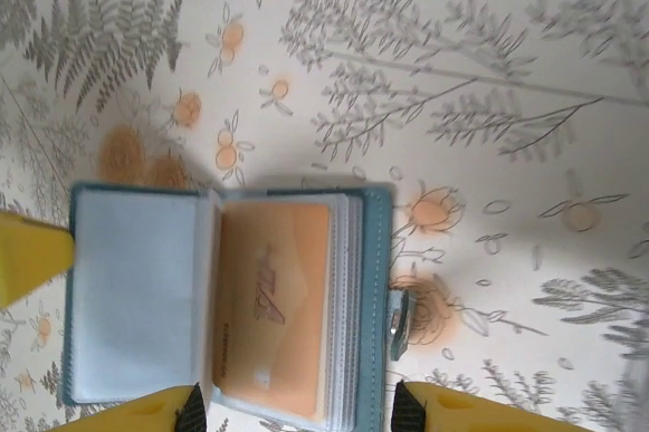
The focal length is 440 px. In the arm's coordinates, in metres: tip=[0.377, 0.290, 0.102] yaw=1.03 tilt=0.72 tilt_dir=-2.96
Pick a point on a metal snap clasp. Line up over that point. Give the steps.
Metal snap clasp: pixel (400, 325)
Going straight down, the gripper lands at: (412, 342)
Error right in the picture ~ -0.004 m
Error up in the picture ~ 0.007 m
Picture right, in the arm's axes = (cos(yaw), sin(yaw)) = (cos(1.03), sin(1.03)) = (0.515, 0.857)
Picture up, in the arm's axes = (-sin(yaw), cos(yaw)) = (-0.857, 0.515)
Move = error right * picture right + error up * picture up = -0.004 * (0.515, 0.857) + 0.007 * (-0.857, 0.515) = (-0.008, 0.000) m
Goal = tip + move = (0.377, 0.290) + (-0.008, 0.000) = (0.369, 0.290) m
Length of the move = sqrt((-0.008)**2 + 0.000**2) = 0.008 m
Lined up before the move (within 0.02 m)? 0.008 < 0.02, so yes
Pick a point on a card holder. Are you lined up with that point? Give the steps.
Card holder: pixel (372, 305)
Going straight down, the gripper lands at: (412, 342)
Error right in the picture ~ -0.013 m
Error up in the picture ~ 0.014 m
Picture right, in the arm's axes = (cos(yaw), sin(yaw)) = (cos(1.03), sin(1.03)) = (0.515, 0.857)
Picture up, in the arm's axes = (-sin(yaw), cos(yaw)) = (-0.857, 0.515)
Move = error right * picture right + error up * picture up = -0.013 * (0.515, 0.857) + 0.014 * (-0.857, 0.515) = (-0.019, -0.004) m
Goal = tip + move = (0.377, 0.290) + (-0.019, -0.004) = (0.358, 0.286) m
Length of the move = sqrt((-0.019)**2 + (-0.004)**2) = 0.019 m
Lined up (within 0.02 m)? 0.019 < 0.02, so yes
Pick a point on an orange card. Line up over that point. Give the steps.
Orange card: pixel (269, 305)
Going straight down, the gripper lands at: (412, 342)
Error right in the picture ~ -0.056 m
Error up in the picture ~ 0.014 m
Picture right, in the arm's axes = (cos(yaw), sin(yaw)) = (cos(1.03), sin(1.03)) = (0.515, 0.857)
Picture up, in the arm's axes = (-sin(yaw), cos(yaw)) = (-0.857, 0.515)
Move = error right * picture right + error up * picture up = -0.056 * (0.515, 0.857) + 0.014 * (-0.857, 0.515) = (-0.041, -0.041) m
Goal = tip + move = (0.377, 0.290) + (-0.041, -0.041) = (0.336, 0.249) m
Length of the move = sqrt((-0.041)**2 + (-0.041)**2) = 0.058 m
Lined up before the move (within 0.02 m)? 0.058 >= 0.02, so no
